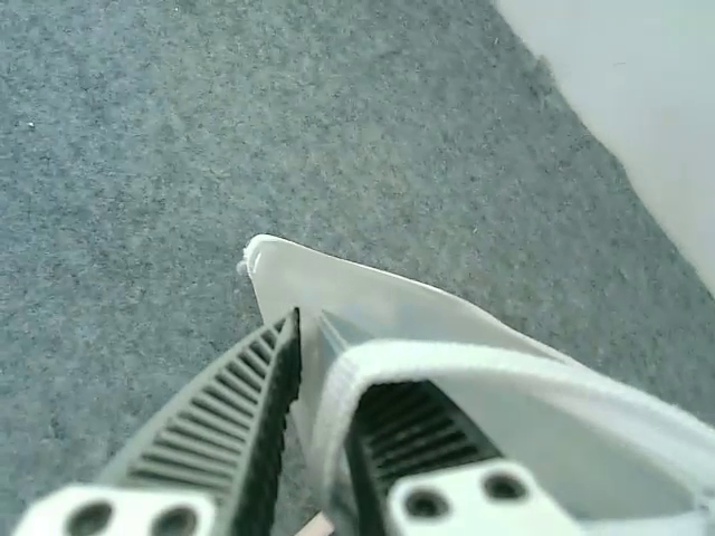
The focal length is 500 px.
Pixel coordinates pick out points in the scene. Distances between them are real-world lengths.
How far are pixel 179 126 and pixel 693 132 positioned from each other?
1.274ft

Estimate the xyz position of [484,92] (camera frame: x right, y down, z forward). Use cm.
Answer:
(10.0, -14.1, 39.5)

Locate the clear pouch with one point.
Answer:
[391, 303]

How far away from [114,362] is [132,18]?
8.87 inches

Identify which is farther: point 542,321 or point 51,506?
point 542,321

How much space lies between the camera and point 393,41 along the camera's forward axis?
39.8cm

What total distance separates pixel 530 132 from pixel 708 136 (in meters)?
0.141

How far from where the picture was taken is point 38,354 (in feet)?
0.868

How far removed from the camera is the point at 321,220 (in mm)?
319

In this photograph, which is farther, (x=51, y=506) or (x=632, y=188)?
(x=632, y=188)

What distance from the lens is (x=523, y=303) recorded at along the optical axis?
0.342 metres

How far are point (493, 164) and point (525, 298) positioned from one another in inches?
3.92

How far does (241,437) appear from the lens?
0.090 m

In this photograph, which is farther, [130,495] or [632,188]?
[632,188]

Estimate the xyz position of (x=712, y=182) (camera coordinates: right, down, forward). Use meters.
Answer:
(0.284, -0.072, 0.402)

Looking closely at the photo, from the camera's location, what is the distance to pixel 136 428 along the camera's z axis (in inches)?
10.55

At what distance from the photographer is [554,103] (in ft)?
1.362

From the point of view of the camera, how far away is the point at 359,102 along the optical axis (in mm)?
357
